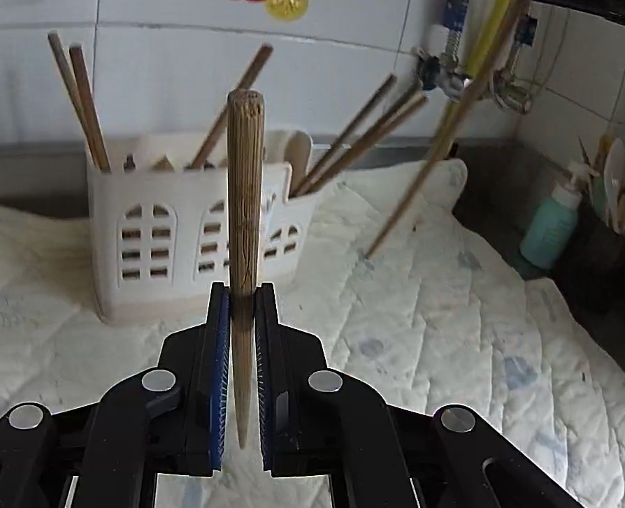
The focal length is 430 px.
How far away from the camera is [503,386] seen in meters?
0.372

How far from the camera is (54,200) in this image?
13.30 inches

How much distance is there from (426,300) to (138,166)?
32.0cm

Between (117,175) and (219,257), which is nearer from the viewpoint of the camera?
(117,175)

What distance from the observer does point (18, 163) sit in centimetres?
30.3

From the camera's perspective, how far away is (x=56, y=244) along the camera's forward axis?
34.2cm

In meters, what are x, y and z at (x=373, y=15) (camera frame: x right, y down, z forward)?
(0.074, -0.252, 0.411)

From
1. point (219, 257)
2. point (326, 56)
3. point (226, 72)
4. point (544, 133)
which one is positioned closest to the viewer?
point (219, 257)

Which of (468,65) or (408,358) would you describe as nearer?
(408,358)

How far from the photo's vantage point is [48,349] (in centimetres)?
28.7

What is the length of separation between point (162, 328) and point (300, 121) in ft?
0.849

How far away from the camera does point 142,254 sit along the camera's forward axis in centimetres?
30.4

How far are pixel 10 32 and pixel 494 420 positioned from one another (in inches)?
20.69

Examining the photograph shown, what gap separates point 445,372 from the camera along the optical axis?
0.378 m

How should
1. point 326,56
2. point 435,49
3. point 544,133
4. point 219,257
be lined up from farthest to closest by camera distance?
1. point 544,133
2. point 435,49
3. point 326,56
4. point 219,257

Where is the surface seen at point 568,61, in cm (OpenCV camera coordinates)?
(42.6, -28.2, 55.3)

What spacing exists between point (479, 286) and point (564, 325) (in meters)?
0.125

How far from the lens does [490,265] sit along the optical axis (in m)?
0.542

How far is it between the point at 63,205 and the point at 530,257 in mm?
610

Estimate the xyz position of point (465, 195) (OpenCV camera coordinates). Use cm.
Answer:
(24.4, -8.5, 64.7)

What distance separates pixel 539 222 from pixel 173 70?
52.8 cm

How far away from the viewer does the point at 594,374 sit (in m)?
0.405

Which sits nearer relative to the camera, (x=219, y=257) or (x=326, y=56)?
(x=219, y=257)
